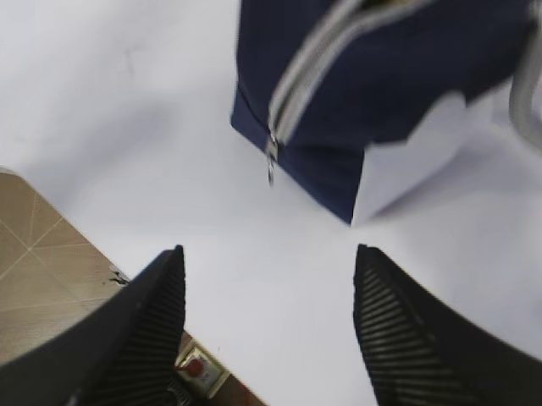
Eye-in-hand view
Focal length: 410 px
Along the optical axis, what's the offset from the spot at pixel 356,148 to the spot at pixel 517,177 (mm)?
Just about 98 millimetres.

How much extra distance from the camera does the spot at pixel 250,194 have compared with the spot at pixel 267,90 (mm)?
About 117 millimetres.

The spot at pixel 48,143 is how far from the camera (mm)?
Maybe 368 millimetres.

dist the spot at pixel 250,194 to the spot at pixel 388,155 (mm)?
I'd say 130 millimetres.

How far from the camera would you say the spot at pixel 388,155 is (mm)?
Looks like 254 millimetres.

